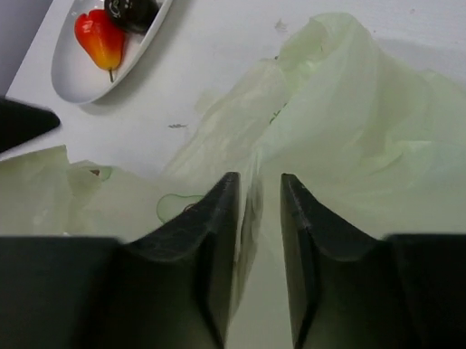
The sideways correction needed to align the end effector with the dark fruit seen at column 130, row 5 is 0.161 meters to the left.
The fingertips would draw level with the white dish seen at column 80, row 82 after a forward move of 0.300 meters.
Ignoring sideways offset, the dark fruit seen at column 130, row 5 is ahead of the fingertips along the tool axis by 0.321 meters.
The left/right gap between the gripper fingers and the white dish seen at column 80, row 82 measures 0.258 meters to the left.
